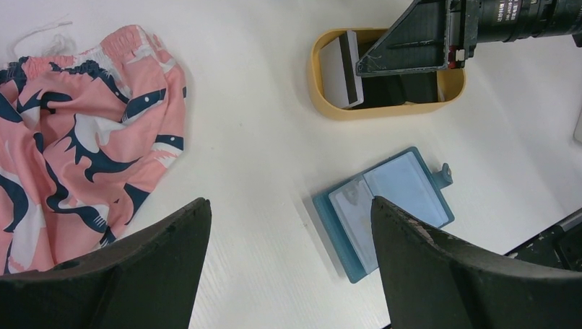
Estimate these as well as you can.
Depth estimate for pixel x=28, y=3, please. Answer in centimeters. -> around 35.7 cm
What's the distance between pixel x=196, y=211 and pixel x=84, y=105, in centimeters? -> around 25.7 cm
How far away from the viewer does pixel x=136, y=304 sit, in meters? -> around 0.077 m
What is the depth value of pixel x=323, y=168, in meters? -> around 0.374 m
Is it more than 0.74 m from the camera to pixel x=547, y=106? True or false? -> false
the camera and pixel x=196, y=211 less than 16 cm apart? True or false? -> true
